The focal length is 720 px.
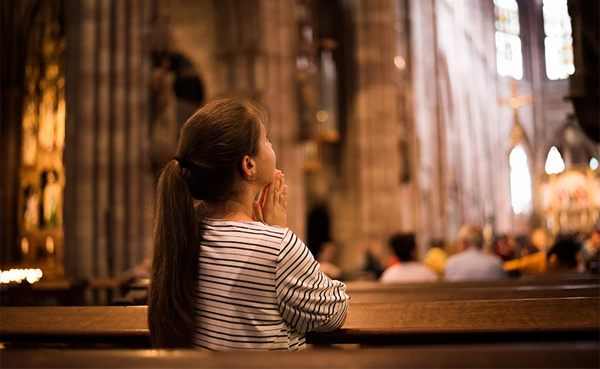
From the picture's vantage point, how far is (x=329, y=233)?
17.5m

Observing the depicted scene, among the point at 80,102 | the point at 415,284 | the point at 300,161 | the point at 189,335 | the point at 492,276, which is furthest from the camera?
the point at 300,161

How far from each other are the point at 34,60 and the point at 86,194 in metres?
6.83

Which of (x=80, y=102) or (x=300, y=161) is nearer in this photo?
(x=80, y=102)

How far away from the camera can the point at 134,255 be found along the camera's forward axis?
9727 millimetres

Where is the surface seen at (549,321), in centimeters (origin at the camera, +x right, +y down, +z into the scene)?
(74, 41, 213)

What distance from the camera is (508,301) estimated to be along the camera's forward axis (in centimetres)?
222

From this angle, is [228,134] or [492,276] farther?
[492,276]

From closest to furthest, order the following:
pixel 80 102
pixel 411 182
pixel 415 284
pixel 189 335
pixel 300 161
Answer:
pixel 189 335
pixel 415 284
pixel 80 102
pixel 300 161
pixel 411 182

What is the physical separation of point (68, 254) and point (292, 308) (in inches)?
333

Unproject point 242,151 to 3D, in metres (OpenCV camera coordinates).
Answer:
(-0.16, -0.09, 2.06)

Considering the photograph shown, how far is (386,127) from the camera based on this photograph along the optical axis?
679 inches

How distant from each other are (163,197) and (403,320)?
819 mm

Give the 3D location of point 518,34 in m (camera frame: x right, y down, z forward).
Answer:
(11.38, -7.81, 37.34)

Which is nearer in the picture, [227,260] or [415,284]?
[227,260]

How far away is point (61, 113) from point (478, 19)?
24125 mm

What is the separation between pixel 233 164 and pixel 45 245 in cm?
1356

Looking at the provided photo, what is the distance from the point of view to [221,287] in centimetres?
193

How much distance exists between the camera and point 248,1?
1353 centimetres

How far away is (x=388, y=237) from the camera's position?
1698cm

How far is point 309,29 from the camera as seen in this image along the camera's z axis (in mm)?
14805

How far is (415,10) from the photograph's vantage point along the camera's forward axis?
68.0 ft

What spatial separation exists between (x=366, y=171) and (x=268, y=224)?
15.0m
